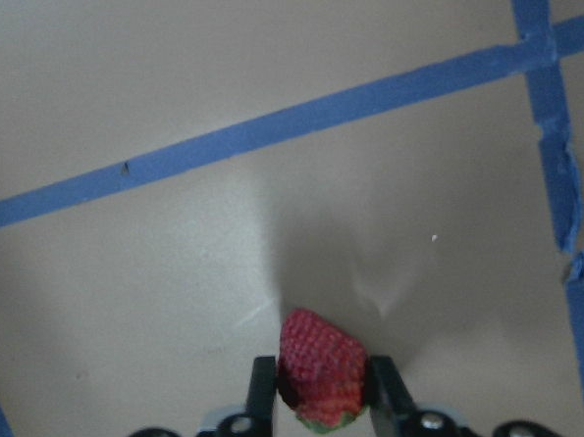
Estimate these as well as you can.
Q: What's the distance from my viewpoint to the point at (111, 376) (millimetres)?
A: about 183 millimetres
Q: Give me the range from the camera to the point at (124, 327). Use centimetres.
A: about 17.7 centimetres
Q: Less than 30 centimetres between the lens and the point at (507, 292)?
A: yes
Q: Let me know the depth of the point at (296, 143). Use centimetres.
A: about 15.0 centimetres
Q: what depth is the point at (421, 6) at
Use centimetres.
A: about 13.5 centimetres
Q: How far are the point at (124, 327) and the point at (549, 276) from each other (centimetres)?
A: about 15.3 centimetres
